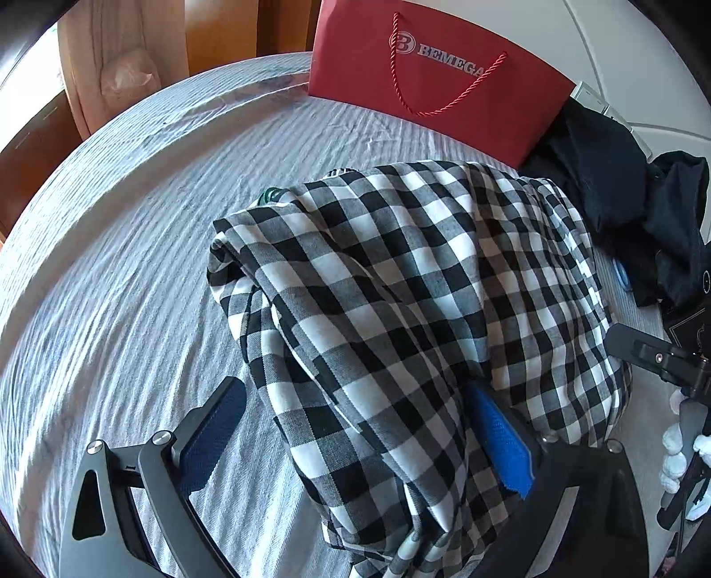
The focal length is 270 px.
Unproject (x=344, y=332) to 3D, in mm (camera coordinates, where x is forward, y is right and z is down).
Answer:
(86, -3, 10)

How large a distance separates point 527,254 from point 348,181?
0.360ft

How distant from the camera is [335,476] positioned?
78mm

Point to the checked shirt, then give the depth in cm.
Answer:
(400, 289), 11.4 cm

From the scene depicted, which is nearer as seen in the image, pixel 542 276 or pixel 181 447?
pixel 181 447

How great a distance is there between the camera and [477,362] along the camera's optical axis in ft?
0.340

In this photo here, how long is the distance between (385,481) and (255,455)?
2.71 inches

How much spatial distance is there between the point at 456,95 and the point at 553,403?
0.295m

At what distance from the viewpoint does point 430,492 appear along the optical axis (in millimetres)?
70

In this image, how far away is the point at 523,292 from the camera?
12.5cm

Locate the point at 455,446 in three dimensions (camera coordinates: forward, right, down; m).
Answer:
(0.082, 0.036, 0.051)

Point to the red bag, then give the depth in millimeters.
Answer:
(444,84), 210 millimeters

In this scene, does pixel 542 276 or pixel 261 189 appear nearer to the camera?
pixel 542 276

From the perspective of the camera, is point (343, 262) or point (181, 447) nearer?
point (181, 447)

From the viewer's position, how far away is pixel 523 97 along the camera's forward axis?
0.611ft

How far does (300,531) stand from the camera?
0.099m

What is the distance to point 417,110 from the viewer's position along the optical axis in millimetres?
251

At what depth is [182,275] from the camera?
0.145m

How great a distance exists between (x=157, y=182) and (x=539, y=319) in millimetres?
292
